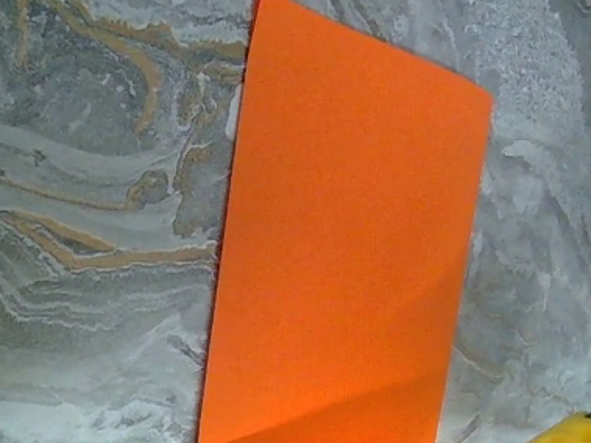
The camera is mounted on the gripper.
Say whether the paper seen at (339, 259) is located less than 65 millimetres from the camera that shot this. (yes/no) No
What's the spatial distance between the paper seen at (339, 259) and the spot at (435, 169)? Answer in a sentence. In the real scene, the paper seen at (339, 259) and the spot at (435, 169) are separated by 48 millimetres, point to point.
Please compute the straight-line distance between the spot at (498, 166) and the spot at (362, 184). Answer in a sentence. The direct distance between the spot at (498, 166) and the spot at (362, 184) works out to 72 millimetres.
Checking: how far is the spot at (435, 169) from my camera right now? Answer in a sentence. The distance from the camera to the spot at (435, 169) is 187 millimetres.
Could you work out the distance between the spot at (513, 343) and the spot at (579, 89)? Answer in a sentence. The spot at (513, 343) and the spot at (579, 89) are 105 millimetres apart.
How far does the spot at (323, 16) lie from the point of view of this shot? Answer in a sentence. From where the picture was taken, the spot at (323, 16) is about 148 millimetres away.
Which has the larger distance to the camera, the spot at (362, 184) or the spot at (498, 166)? Answer in a sentence. Out of the spot at (362, 184) and the spot at (498, 166), the one further from the camera is the spot at (498, 166).
